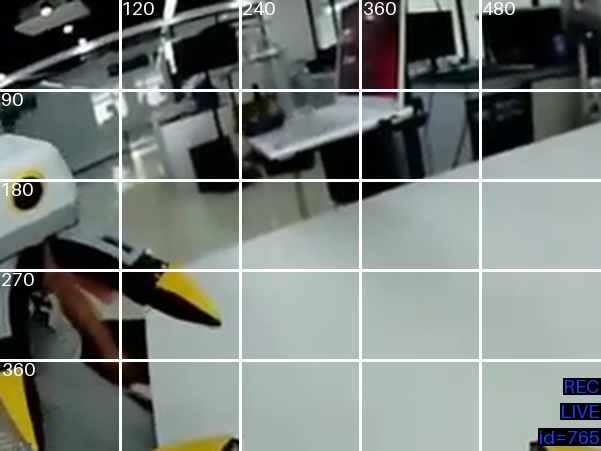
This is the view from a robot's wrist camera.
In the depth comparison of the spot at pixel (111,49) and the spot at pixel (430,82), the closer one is the spot at pixel (430,82).
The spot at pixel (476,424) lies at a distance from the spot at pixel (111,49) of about 5.59 metres.
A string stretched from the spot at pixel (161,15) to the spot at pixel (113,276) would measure 5.39 metres.
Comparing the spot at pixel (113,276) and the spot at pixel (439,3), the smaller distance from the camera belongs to the spot at pixel (113,276).
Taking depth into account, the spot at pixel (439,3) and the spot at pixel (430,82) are 2.29 metres apart.
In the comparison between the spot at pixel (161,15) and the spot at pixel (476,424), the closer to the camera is the spot at pixel (476,424).
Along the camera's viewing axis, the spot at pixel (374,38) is 0.78 metres out.
